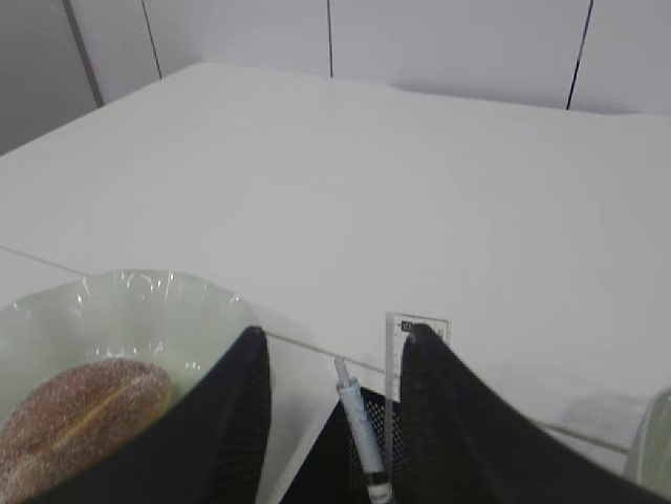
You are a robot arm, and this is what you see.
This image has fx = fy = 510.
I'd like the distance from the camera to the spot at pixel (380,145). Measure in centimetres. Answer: The spot at pixel (380,145) sits about 69.9 centimetres away.
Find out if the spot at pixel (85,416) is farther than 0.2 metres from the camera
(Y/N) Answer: Y
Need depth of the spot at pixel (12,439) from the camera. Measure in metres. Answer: The depth is 0.285 metres.
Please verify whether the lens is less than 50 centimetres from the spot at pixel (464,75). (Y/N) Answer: N
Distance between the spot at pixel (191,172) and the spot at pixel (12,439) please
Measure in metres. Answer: Around 0.421 metres, point to point.
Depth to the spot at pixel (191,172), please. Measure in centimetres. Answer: I'd say 66.0 centimetres.
